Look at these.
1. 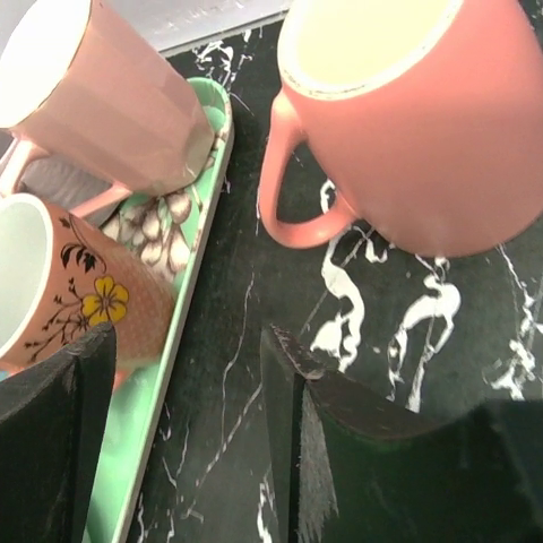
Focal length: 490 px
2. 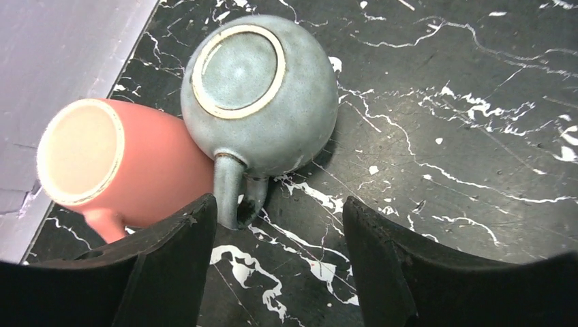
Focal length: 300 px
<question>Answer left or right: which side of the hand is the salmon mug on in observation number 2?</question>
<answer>Left</answer>
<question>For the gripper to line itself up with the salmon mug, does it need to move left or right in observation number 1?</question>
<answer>Right</answer>
